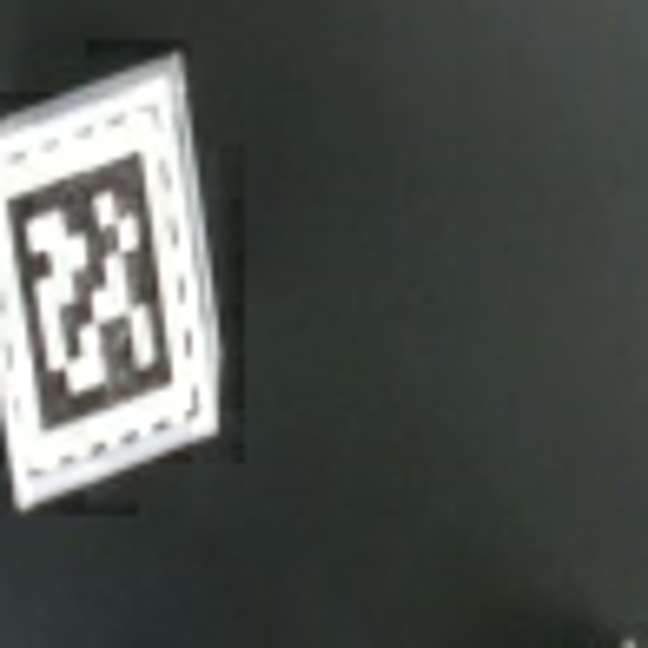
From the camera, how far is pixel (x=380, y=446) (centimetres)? The camera is 19.0 centimetres from pixel (x=380, y=446).
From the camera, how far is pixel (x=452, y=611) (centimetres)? The camera is 19.4 centimetres from pixel (x=452, y=611).
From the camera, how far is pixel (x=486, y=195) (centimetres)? The camera is 18.7 centimetres from pixel (x=486, y=195).
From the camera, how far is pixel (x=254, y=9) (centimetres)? The camera is 18.0 centimetres from pixel (x=254, y=9).
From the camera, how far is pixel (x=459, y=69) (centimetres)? The camera is 18.5 centimetres from pixel (x=459, y=69).
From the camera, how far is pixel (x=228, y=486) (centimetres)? The camera is 18.9 centimetres from pixel (x=228, y=486).
